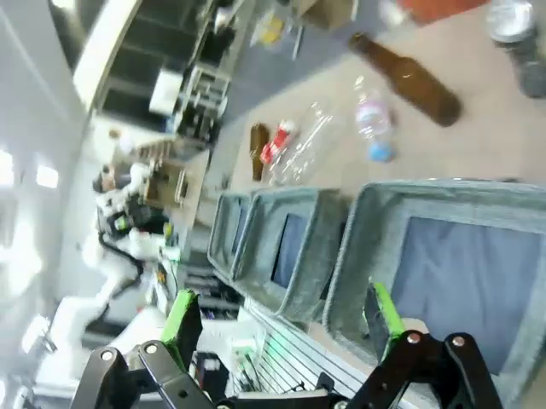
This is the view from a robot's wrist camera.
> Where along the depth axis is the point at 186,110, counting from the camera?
489.6 cm
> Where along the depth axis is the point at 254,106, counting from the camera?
390.1 cm
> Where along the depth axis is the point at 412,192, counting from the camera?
36.1 cm
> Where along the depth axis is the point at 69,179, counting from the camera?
469.0 cm
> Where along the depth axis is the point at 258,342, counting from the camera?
97.6 cm
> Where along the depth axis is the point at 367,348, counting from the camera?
35.7 cm
